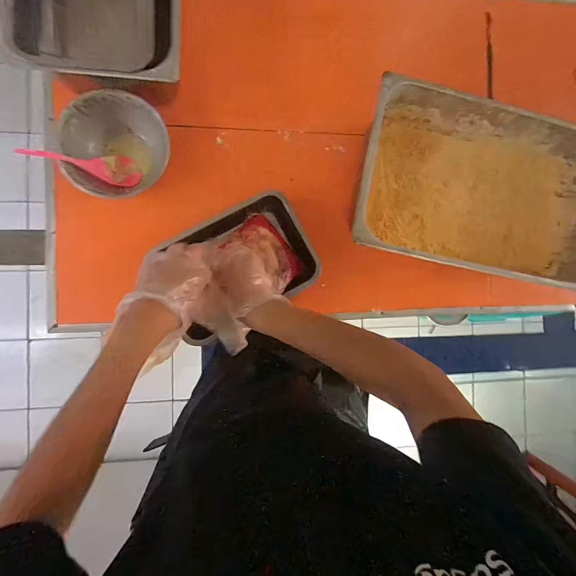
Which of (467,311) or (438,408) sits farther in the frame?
(467,311)

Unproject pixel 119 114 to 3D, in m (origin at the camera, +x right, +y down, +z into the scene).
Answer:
(-0.318, -0.331, 0.565)

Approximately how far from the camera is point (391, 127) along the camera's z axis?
642mm

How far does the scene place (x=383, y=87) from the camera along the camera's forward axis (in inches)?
20.48

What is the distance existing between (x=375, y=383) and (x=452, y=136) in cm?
56.4

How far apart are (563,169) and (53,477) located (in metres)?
1.03

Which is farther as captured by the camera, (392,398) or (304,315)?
(304,315)

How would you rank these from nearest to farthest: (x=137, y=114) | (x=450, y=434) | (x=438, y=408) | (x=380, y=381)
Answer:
(x=450, y=434) → (x=438, y=408) → (x=380, y=381) → (x=137, y=114)

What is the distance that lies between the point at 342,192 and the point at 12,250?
1.59 m

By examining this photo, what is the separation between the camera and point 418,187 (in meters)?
0.68

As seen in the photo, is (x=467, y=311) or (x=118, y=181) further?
(x=467, y=311)

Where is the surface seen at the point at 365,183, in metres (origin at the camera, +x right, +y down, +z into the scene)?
(0.144, -0.193, 0.550)

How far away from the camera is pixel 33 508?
0.31 meters

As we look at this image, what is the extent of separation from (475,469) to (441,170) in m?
0.59

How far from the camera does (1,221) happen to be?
1429 mm

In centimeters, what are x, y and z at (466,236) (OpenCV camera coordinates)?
(41.1, -12.0, 69.4)

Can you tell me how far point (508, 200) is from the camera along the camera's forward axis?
0.71 meters

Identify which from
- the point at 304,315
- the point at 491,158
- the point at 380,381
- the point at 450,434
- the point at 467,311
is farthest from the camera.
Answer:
the point at 467,311

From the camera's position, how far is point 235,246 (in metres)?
0.53

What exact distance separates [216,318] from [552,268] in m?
0.73

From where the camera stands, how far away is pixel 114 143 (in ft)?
2.07

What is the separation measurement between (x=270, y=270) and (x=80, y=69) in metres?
0.49

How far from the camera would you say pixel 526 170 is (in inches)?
27.65
